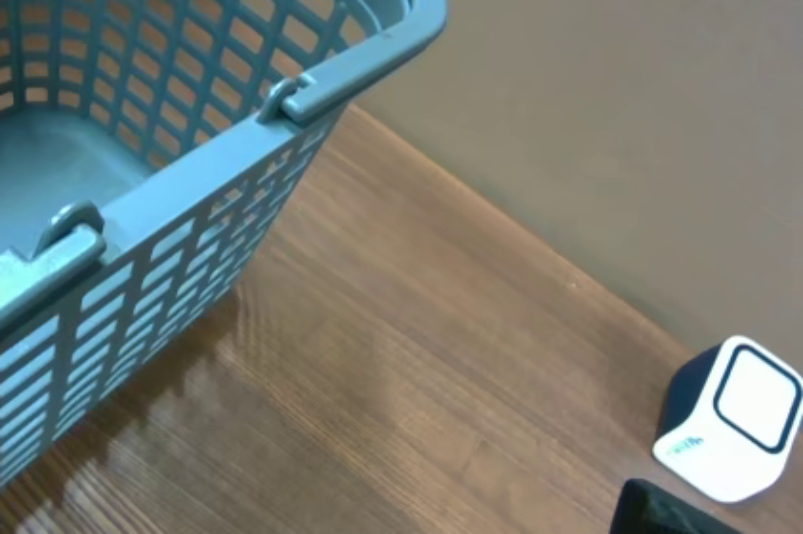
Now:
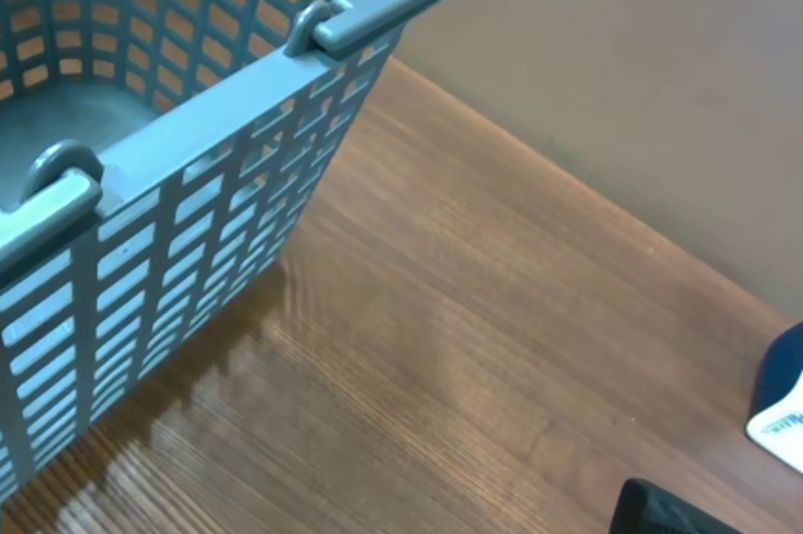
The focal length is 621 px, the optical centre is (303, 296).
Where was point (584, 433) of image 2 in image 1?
[511, 454]
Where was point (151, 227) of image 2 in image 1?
[130, 265]
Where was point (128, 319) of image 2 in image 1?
[100, 345]
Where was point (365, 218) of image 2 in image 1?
[314, 249]
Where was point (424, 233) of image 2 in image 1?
[369, 265]
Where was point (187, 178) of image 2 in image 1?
[168, 225]
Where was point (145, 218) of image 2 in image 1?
[126, 258]
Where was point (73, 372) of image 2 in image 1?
[46, 395]
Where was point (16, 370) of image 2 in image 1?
[1, 393]
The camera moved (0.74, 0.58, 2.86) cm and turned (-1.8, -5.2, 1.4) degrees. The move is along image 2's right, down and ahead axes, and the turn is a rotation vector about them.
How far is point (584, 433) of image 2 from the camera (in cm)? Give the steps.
Same point in image 1: (511, 454)
Lens distortion: small
Corrected for the turn = (511, 454) rotated by (1.8, 5.2, -1.4) degrees = (578, 433)
Shift in x = 578 − 584 = -6 px, too small to triangulate
Depth ≈ 47.4 cm
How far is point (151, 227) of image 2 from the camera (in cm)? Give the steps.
Same point in image 1: (130, 265)
Lens distortion: small
Corrected for the turn = (130, 265) rotated by (1.8, 5.2, -1.4) degrees = (188, 250)
Shift in x = 188 − 151 = 37 px
Pixels from centre = 188 − 303 = -115 px
Depth = (focal length × move right − pixels from centre × move ahead) / shift = (621 × 0.74 − (-115) × 2.86) / 37 = (459.54 − (-328.9)) / 37 = 788.44 / 37 = 21.3 cm
